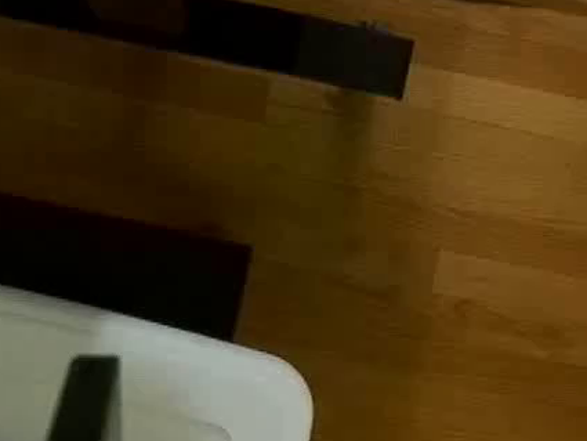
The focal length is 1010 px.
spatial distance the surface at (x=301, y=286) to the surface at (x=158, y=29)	41 centimeters
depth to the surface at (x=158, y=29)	112 centimeters
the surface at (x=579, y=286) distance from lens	138 centimeters
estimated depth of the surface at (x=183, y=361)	72 centimeters
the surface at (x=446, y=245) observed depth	137 centimeters
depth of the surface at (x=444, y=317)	137 centimeters
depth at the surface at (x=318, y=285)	135 centimeters
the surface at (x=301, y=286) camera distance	135 centimeters
